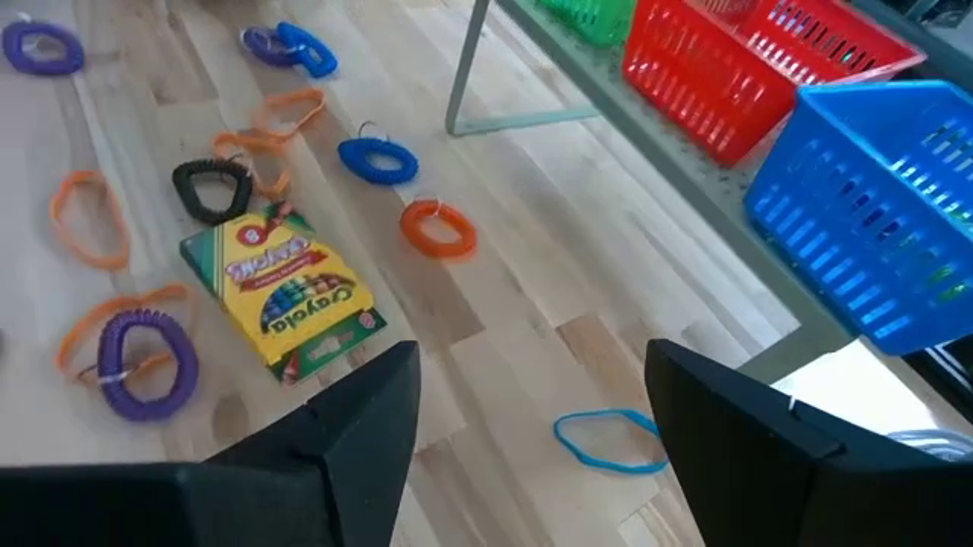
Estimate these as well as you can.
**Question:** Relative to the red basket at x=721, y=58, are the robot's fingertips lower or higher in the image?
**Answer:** Lower

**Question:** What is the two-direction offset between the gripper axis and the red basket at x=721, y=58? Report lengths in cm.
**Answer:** Right: 9.9 centimetres; up: 7.0 centimetres

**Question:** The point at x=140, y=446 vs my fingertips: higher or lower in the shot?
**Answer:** Lower

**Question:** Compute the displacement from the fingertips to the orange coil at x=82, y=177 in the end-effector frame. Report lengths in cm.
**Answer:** Left: 28.0 centimetres; up: 0.3 centimetres; forward: 21.9 centimetres

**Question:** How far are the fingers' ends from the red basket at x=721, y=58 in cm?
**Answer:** Approximately 20.4 centimetres

